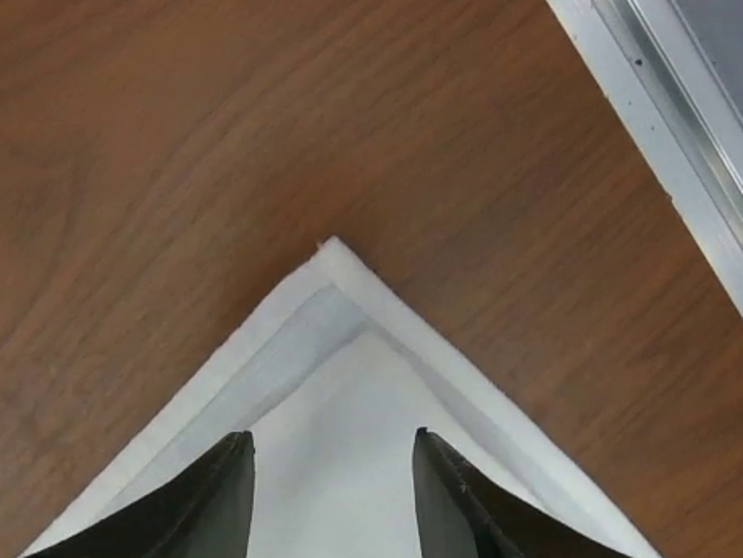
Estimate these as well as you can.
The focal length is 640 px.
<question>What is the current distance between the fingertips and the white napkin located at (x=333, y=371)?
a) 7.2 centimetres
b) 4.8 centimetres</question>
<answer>b) 4.8 centimetres</answer>
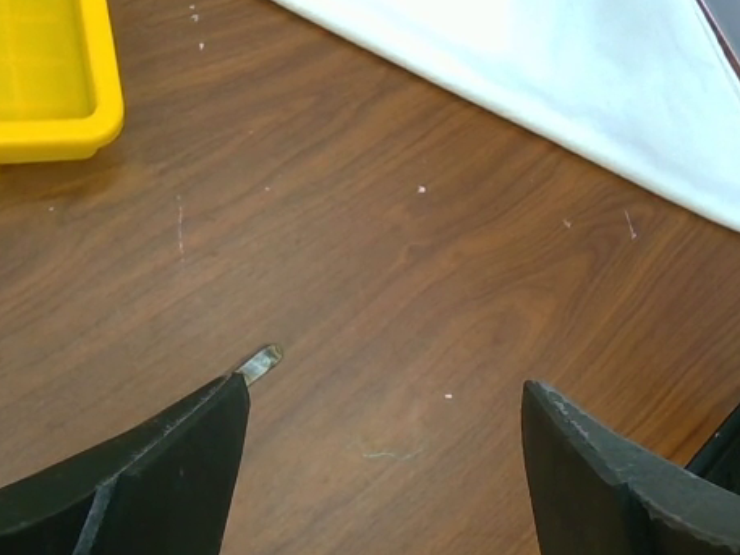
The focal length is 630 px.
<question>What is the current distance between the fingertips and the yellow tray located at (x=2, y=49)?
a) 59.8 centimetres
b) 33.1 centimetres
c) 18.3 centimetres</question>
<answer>b) 33.1 centimetres</answer>
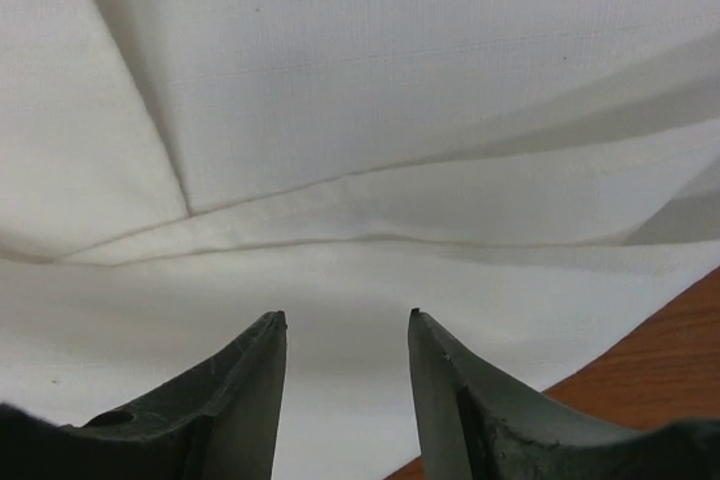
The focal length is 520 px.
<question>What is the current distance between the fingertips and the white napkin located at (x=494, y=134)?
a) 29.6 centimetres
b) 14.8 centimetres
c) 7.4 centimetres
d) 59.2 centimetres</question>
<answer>c) 7.4 centimetres</answer>
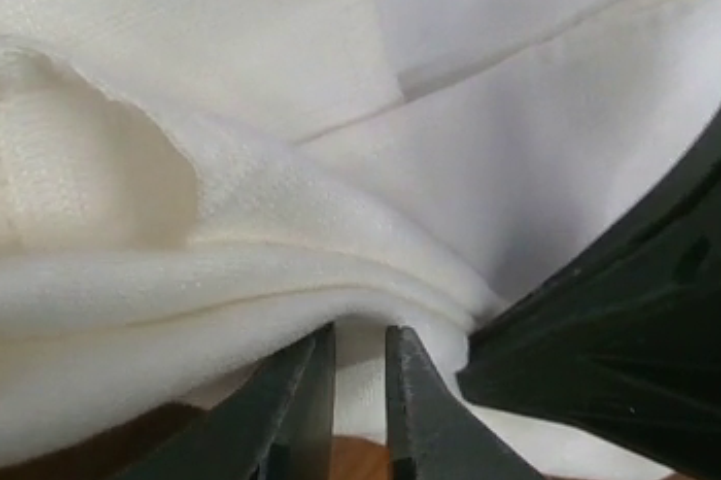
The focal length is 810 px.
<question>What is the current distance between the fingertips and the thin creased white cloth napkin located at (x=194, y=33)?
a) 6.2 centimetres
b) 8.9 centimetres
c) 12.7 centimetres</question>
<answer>a) 6.2 centimetres</answer>
